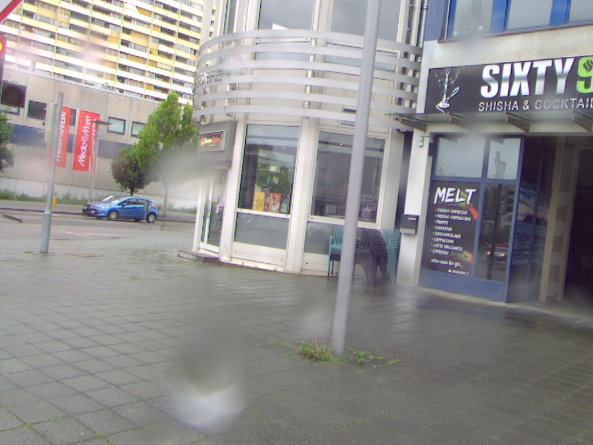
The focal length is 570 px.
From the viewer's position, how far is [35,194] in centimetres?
5431

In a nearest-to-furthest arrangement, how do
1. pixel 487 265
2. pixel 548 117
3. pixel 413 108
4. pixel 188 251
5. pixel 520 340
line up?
pixel 520 340
pixel 548 117
pixel 487 265
pixel 413 108
pixel 188 251

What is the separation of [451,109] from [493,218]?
2.20 metres

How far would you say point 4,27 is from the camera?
740 cm

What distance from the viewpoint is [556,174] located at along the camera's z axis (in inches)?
452

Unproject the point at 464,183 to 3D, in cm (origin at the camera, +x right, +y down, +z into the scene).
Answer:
(337, -75, 1106)

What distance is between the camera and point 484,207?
10780mm

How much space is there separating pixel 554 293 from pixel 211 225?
8186mm

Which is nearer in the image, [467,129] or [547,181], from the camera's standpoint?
[467,129]

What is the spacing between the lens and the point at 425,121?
11380mm

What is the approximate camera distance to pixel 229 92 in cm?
1292

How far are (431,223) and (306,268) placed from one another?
2.91 metres

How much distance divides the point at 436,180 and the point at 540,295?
3188 millimetres

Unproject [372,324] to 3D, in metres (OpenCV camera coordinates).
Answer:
(1.01, 1.28, 7.32)

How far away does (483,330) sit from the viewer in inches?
295

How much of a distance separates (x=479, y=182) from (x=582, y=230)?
15969 millimetres

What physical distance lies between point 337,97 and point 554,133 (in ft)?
14.5

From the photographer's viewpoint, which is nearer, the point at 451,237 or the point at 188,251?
the point at 451,237

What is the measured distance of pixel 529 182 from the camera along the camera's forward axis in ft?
34.7

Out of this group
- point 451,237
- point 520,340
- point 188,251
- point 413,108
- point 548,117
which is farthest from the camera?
point 188,251

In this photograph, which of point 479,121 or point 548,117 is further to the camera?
point 479,121

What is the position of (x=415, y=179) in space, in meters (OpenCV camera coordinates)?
(2.48, -0.86, 11.63)

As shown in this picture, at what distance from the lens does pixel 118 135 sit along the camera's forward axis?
191 ft
